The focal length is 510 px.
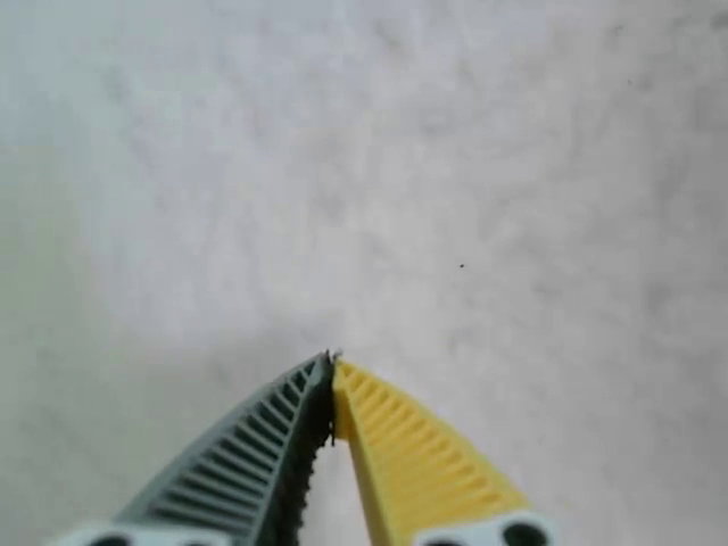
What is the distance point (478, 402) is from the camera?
0.459 ft

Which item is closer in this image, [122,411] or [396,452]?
[396,452]

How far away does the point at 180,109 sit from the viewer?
15.9 centimetres

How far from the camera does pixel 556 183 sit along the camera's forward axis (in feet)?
0.498

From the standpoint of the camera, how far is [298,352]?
14.3 centimetres

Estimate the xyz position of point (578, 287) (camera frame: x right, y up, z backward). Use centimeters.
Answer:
(6.0, -0.4, -14.5)

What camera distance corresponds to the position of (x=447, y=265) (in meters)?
0.147

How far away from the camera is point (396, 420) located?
0.107 m

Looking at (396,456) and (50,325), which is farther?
(50,325)

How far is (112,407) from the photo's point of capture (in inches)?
5.57

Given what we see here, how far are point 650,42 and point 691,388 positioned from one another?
105 mm

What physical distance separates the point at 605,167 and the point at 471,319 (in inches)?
2.40

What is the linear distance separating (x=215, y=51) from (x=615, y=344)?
148 mm

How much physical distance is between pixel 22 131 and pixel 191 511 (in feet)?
0.452

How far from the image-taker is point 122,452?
13.9cm

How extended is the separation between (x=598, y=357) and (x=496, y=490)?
0.227ft

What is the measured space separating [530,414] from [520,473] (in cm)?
1.5

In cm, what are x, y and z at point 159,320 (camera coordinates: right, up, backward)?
(-5.9, -1.3, -14.6)

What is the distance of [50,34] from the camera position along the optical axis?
166 millimetres

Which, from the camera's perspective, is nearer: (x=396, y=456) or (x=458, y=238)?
(x=396, y=456)

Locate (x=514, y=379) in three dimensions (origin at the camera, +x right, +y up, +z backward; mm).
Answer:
(41, -29, -141)
